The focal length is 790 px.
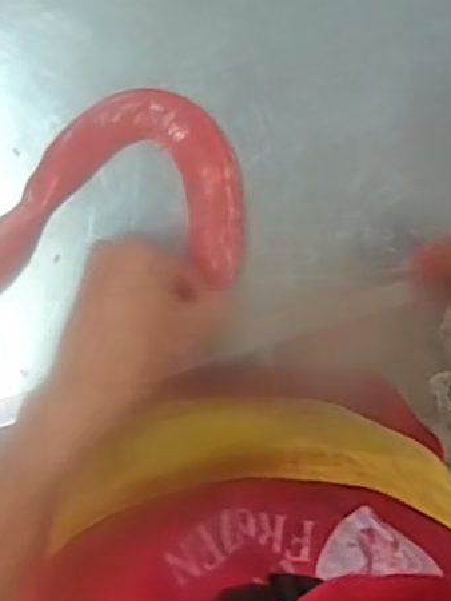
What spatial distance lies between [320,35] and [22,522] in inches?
13.96

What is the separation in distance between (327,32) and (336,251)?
0.148 metres

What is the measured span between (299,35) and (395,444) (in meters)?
0.339

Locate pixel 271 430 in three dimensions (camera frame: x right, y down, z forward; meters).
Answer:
(0.032, 0.092, 0.582)

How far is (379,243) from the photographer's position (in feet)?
1.801

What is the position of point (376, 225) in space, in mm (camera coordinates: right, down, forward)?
(103, -53, 547)

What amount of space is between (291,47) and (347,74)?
0.043m

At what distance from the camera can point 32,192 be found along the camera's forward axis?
1.638 ft

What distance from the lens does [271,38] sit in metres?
0.513

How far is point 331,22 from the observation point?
1.706 ft

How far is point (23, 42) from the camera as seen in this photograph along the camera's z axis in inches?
19.62

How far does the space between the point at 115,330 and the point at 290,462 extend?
18.0cm

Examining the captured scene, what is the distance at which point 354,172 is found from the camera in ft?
1.765

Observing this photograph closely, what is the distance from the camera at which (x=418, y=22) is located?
1.760ft

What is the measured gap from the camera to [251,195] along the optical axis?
1.744 ft

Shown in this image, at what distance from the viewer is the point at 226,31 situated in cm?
51.0

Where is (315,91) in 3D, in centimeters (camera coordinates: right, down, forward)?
(6.0, -14.0, 52.3)

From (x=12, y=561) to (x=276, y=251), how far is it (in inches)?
10.23
